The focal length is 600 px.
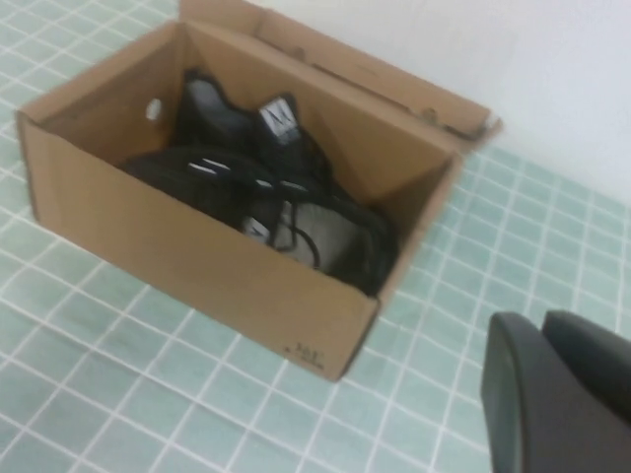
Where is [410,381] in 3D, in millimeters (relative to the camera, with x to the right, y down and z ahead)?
(87, 118, 534)

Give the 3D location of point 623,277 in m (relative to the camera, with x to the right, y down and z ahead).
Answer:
(0.348, 0.032, 0.677)

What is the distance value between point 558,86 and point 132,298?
21.14 inches

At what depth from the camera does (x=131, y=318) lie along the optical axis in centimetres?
52.4

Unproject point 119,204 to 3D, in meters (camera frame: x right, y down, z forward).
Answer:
(-0.150, -0.035, 0.466)

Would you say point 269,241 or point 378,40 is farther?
point 378,40

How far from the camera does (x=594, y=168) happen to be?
0.76m

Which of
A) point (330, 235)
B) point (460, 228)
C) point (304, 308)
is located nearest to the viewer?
point (304, 308)

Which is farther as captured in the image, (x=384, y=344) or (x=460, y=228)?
(x=460, y=228)

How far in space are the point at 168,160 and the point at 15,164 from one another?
7.47 inches

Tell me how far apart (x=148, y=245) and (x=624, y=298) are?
0.50 metres

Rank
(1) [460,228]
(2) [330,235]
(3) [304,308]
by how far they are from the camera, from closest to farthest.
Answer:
(3) [304,308], (2) [330,235], (1) [460,228]

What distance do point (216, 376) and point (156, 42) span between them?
0.33 metres

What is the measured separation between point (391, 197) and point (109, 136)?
0.29 metres

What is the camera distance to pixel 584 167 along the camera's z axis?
76.2cm

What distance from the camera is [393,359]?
546 millimetres

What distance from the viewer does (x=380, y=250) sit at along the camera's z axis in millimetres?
491

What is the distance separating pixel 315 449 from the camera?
47.8cm

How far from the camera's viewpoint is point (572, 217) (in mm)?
730

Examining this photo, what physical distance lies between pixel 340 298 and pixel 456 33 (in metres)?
0.44

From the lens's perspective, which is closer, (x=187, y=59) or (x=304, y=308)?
(x=304, y=308)

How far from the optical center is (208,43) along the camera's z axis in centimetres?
60.6

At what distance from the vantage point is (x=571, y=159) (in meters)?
0.76
